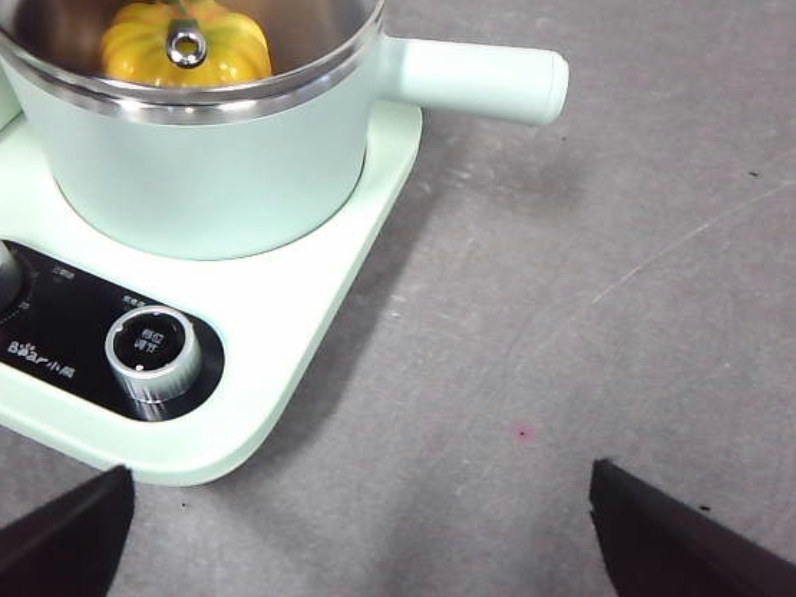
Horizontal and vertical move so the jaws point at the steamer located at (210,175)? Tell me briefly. Shift 6.0cm left and 3.7cm up.
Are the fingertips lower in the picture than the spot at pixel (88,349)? Yes.
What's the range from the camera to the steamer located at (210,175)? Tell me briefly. That's 25.1cm.
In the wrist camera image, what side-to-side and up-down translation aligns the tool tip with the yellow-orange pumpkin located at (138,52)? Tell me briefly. 9.8cm left and 8.2cm up should do it.
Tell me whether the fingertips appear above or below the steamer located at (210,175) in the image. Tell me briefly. In the image, the fingertips are below the steamer located at (210,175).
